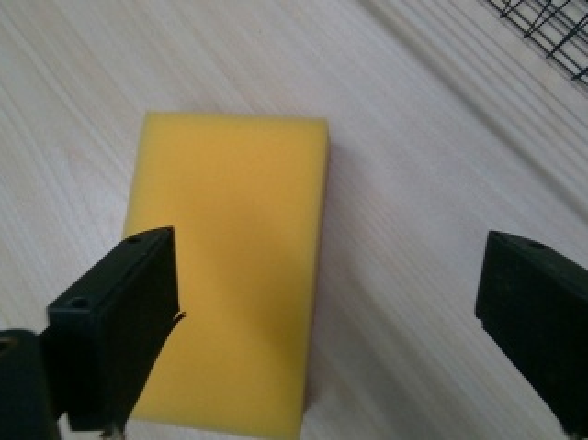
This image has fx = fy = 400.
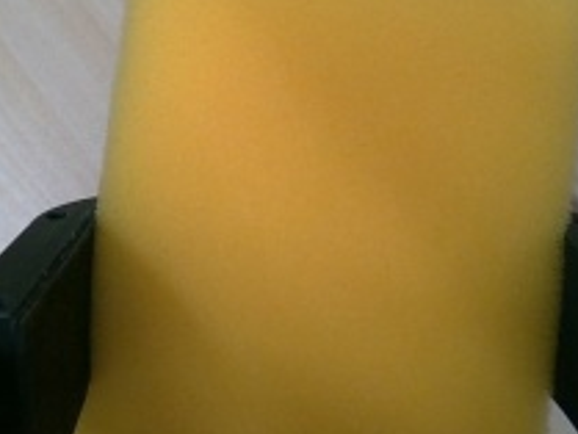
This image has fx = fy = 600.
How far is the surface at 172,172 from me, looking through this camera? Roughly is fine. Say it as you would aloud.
Eighty-three millimetres.

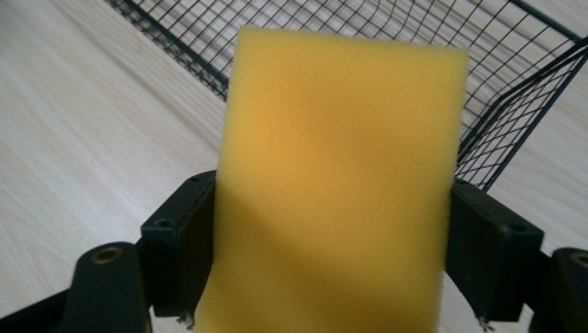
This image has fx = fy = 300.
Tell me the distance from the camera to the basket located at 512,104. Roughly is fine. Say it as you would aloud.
Two hundred twenty-three millimetres.

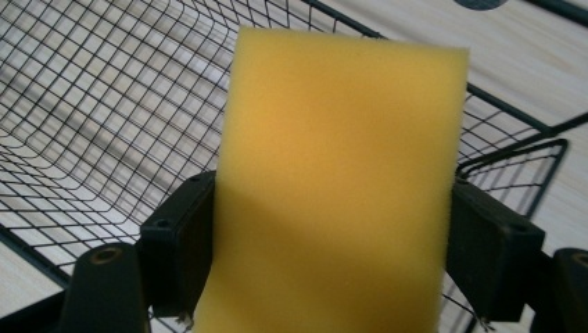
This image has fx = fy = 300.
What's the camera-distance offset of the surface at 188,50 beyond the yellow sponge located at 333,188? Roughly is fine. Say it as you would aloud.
One hundred twenty-six millimetres.

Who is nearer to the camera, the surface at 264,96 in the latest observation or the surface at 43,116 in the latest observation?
The surface at 264,96 in the latest observation.

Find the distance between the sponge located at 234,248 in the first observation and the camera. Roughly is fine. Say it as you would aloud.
One hundred thirty-eight millimetres.

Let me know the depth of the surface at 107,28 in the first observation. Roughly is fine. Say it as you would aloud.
One hundred ninety-two millimetres.

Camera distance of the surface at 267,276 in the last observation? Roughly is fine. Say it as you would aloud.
Eighty-five millimetres.

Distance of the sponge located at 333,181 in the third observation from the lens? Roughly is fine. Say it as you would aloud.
Eighty-four millimetres.

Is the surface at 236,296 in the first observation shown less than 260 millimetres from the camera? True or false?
True.

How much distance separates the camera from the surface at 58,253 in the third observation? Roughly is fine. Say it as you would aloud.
Two hundred twenty-eight millimetres.

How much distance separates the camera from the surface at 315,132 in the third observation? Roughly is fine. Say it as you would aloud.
Eighty-four millimetres.

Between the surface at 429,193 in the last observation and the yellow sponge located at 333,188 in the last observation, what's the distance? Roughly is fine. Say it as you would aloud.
Twenty-six millimetres.

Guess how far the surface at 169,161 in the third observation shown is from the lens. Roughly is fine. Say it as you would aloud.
Two hundred thirty-seven millimetres.

